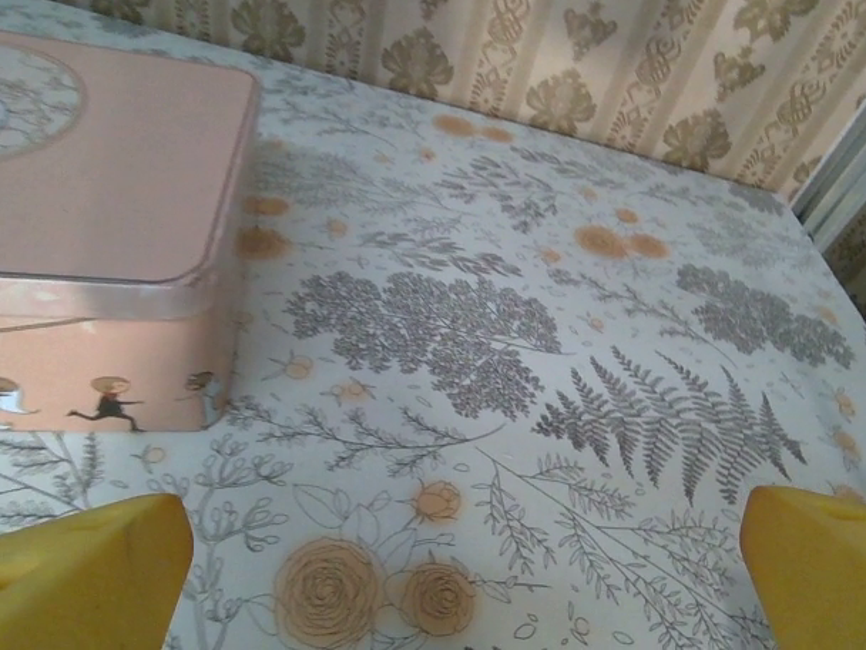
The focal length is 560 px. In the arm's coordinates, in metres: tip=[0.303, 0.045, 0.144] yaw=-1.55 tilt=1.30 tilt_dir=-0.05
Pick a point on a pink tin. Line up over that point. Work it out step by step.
Pink tin: pixel (124, 147)
Going straight down, the gripper lands: below the picture
Error right in the picture ~ -0.131 m
Error up in the picture ~ 0.168 m
Picture right, in the arm's axes = (cos(yaw), sin(yaw)) = (cos(-1.55), sin(-1.55)) = (0.021, -1.000)
Picture up, in the arm's axes = (-sin(yaw), cos(yaw)) = (1.000, 0.021)
Move = error right * picture right + error up * picture up = -0.131 * (0.021, -1.000) + 0.168 * (1.000, 0.021) = (0.165, 0.135) m
Target = tip + move = (0.303, 0.045) + (0.165, 0.135) = (0.468, 0.180) m
Length of the move = sqrt(0.165**2 + 0.135**2) = 0.213 m
Lined up to begin with (within 0.02 m)? 0.213 >= 0.02, so no
